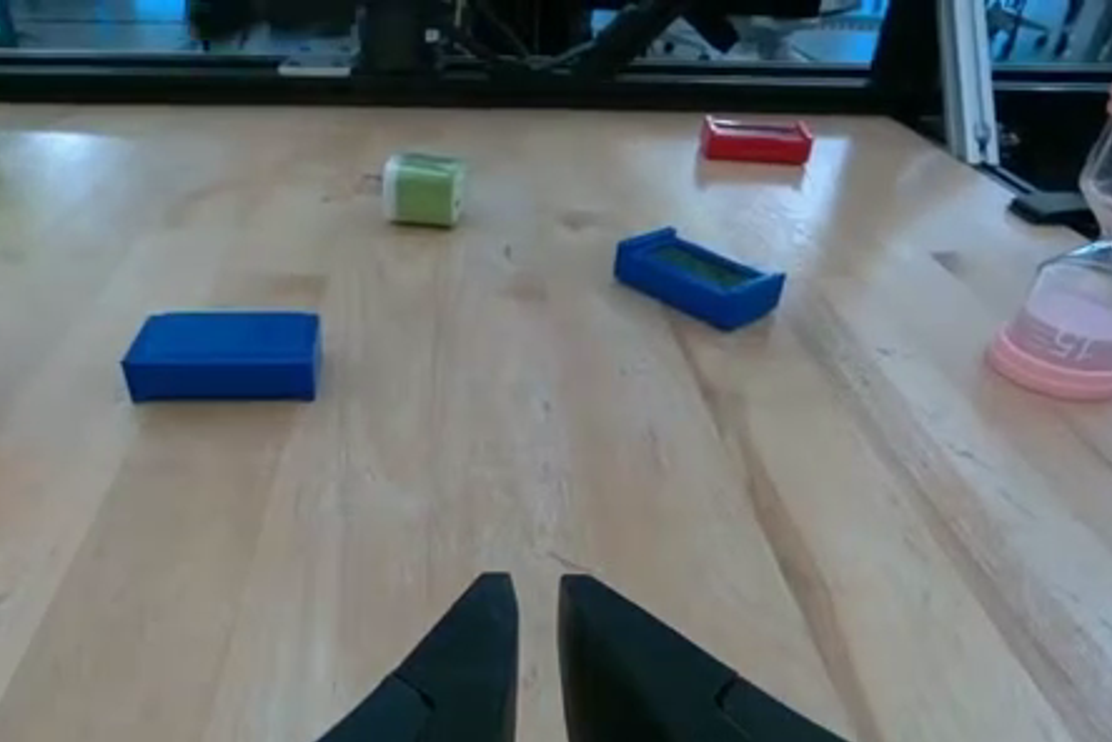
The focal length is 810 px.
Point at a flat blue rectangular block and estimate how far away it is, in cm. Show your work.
Pixel: (221, 354)
Edge pixels: (123, 356), (319, 353)
Size in the image = sqrt((319 - 123)**2 + (356 - 353)**2) = 196 px
True size ~ 6.3 cm
Distance = focal length * true size / size in the image = 810 * 6.3 / 196 = 26.0 cm
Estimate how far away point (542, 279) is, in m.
0.349
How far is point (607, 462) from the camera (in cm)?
24.8
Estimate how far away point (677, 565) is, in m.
0.212
